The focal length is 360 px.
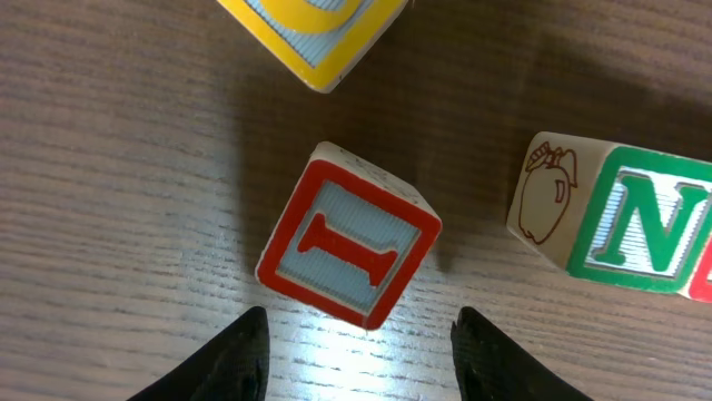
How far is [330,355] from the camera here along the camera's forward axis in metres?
0.117

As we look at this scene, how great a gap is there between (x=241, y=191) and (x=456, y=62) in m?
0.068

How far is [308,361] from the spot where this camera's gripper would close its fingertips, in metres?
0.032

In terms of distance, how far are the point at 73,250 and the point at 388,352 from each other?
0.099m

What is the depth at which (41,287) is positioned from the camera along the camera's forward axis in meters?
0.106

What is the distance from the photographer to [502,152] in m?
0.102

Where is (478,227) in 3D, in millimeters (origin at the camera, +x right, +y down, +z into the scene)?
(36, 8, 108)

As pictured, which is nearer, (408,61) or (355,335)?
(408,61)

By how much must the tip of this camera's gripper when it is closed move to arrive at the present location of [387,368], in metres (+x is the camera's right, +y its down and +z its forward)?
(0.011, 0.021, 0.024)

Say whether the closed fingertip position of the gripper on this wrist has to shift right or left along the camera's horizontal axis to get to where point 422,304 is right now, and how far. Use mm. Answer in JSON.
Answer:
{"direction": "right", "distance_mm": 21}

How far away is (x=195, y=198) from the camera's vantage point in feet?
0.332

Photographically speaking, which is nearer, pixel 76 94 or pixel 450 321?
pixel 76 94

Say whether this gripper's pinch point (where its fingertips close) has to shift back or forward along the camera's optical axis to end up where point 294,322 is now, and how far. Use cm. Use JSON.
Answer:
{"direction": "forward", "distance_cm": 1.8}

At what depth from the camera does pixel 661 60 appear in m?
0.098

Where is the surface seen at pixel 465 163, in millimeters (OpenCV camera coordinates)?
(30, -11, 102)

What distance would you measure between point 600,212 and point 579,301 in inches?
2.15

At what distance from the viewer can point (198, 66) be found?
9.2cm

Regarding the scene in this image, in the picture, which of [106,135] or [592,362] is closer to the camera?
[106,135]

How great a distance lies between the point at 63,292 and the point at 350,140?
9.6 cm

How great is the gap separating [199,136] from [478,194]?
0.080m

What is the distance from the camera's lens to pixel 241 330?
0.258 feet

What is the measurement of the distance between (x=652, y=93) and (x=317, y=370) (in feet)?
0.425

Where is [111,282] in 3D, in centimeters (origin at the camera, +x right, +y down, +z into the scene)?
(-7.3, 2.4, 10.6)

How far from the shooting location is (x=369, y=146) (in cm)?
10.0

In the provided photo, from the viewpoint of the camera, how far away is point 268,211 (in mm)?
103
